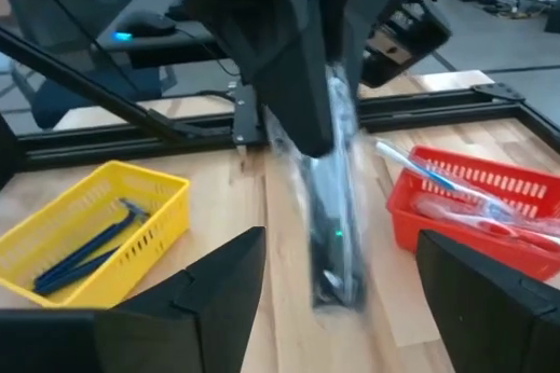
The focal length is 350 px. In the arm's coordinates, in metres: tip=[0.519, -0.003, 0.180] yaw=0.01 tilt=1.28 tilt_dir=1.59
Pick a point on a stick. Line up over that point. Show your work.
Stick: pixel (335, 233)
Going straight down, the gripper lands at: (349, 240)
Error right in the picture ≈ -0.004 m
Error up in the picture ≈ -0.004 m
Picture right, in the arm's axes = (cos(yaw), sin(yaw)) = (cos(0.01), sin(0.01)) = (1.000, 0.010)
Picture up, in the arm's axes = (-sin(yaw), cos(yaw)) = (-0.010, 1.000)
Move = error right · picture right + error up · picture up = -0.004 · (1.000, 0.010) + (-0.004) · (-0.010, 1.000) = (-0.004, -0.004) m
Target = tip + move = (0.519, -0.003) + (-0.004, -0.004) = (0.515, -0.007) m
Distance to move = √((-0.004)² + (-0.004)²) = 0.006 m
Lined up to begin with (within 0.02 m)? 0.006 < 0.02, so yes
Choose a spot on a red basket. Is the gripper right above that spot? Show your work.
Red basket: pixel (480, 194)
Going straight down, the gripper lands at: (349, 240)
Error right in the picture ≈ 0.148 m
Error up in the picture ≈ 0.192 m
Picture right, in the arm's axes = (cos(yaw), sin(yaw)) = (cos(0.01), sin(0.01)) = (1.000, 0.010)
Picture up, in the arm's axes = (-sin(yaw), cos(yaw)) = (-0.010, 1.000)
Move = error right · picture right + error up · picture up = 0.148 · (1.000, 0.010) + 0.192 · (-0.010, 1.000) = (0.146, 0.193) m
Target = tip + move = (0.519, -0.003) + (0.146, 0.193) = (0.665, 0.190) m
Distance to move = √(0.146² + 0.193²) = 0.242 m
Lined up (within 0.02 m)? 0.242 ≥ 0.02, so no
